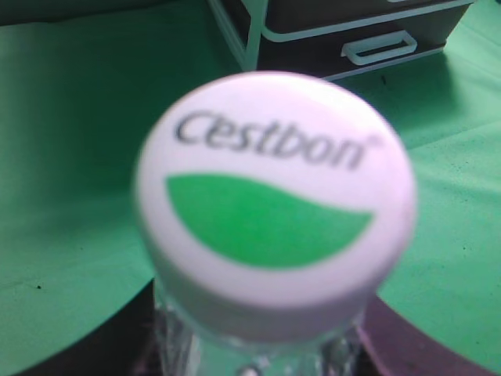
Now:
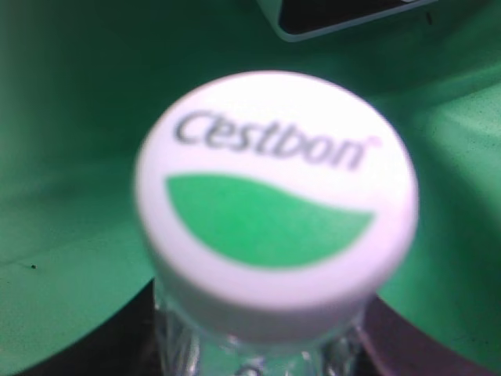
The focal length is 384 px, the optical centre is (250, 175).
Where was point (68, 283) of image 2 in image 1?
[69, 302]
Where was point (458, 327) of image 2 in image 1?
hidden
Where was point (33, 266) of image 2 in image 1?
[38, 287]
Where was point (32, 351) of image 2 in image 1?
[33, 362]
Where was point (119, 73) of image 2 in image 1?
[123, 122]
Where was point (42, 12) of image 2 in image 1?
[60, 72]
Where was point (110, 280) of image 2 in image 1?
[106, 300]
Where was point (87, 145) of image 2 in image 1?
[92, 182]
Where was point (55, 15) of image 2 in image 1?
[71, 74]
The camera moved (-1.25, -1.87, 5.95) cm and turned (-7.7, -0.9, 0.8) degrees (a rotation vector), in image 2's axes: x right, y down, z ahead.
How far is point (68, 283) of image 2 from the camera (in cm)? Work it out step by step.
Same point in image 1: (69, 302)
Lens distortion: small
Corrected for the turn = (69, 302) rotated by (7.7, 0.9, -0.8) degrees = (84, 249)
Shift in y = 249 - 283 = -34 px
Pixels from centre = 249 - 175 = 74 px
Depth = (focal length × move down - pixels from centre × move ahead) / shift = (384 × (-1.87) - 74 × 5.95) / (-34) = (-718.08 - 440.3) / (-34) = -1158.38 / (-34) = 34.1 cm
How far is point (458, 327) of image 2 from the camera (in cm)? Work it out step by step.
Same point in image 1: hidden, so can't triangulate
Depth by eye ≈ 34.3 cm
